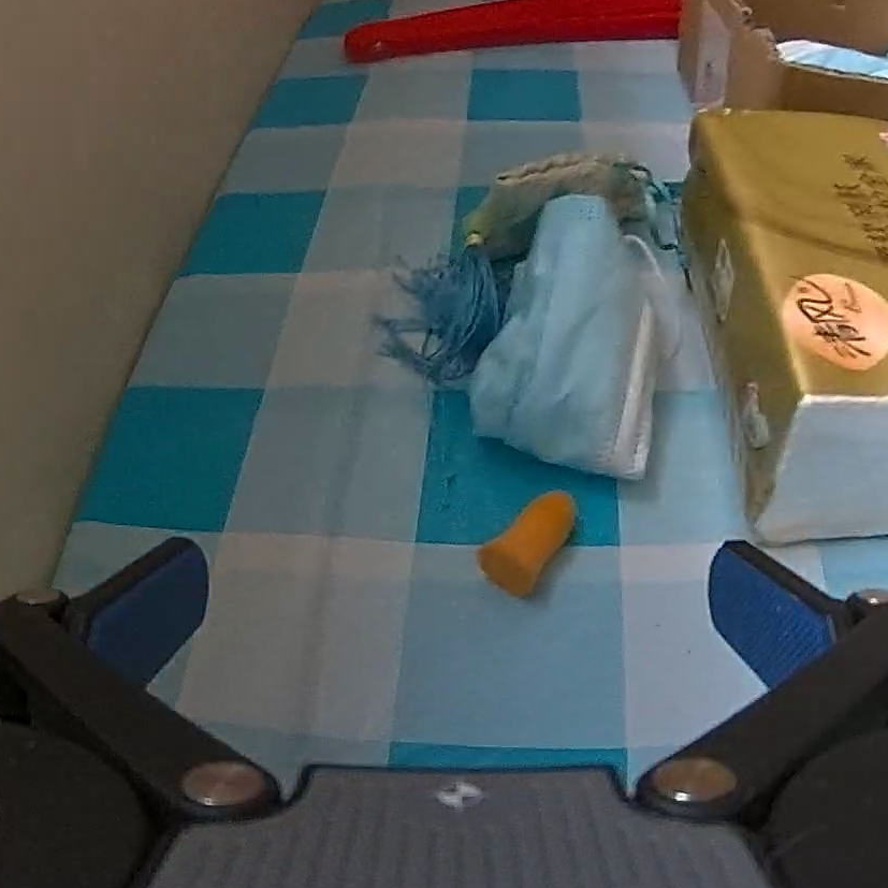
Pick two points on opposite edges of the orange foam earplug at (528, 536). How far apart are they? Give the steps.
Physical span: about 3.0 cm
Edges: (496, 587), (558, 491)
Span in the image = sqrt((558 - 496)^2 + (587 - 491)^2) = 114 px
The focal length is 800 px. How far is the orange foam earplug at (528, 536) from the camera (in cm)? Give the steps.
Depth = focal length * physical span / span in the image = 800 * 3.0 / 114 = 21.1 cm
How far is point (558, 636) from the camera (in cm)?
19.1
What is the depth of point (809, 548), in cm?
20.0
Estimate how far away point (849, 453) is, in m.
0.173
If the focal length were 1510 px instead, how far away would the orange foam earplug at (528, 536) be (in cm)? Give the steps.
Depth = focal length * physical span / span in the image = 1510 * 3.0 / 114 = 39.7 cm
